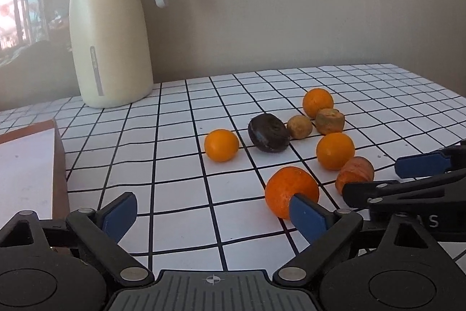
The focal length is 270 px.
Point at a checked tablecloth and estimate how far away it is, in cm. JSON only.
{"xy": [177, 156], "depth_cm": 27.8}
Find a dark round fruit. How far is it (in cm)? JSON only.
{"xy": [268, 132], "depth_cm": 25.8}
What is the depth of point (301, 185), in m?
0.174
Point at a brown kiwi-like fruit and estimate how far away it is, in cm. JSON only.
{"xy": [300, 126], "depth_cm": 27.6}
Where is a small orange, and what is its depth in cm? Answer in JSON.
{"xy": [221, 145], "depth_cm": 25.0}
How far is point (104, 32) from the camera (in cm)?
36.5
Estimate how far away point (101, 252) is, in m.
0.069
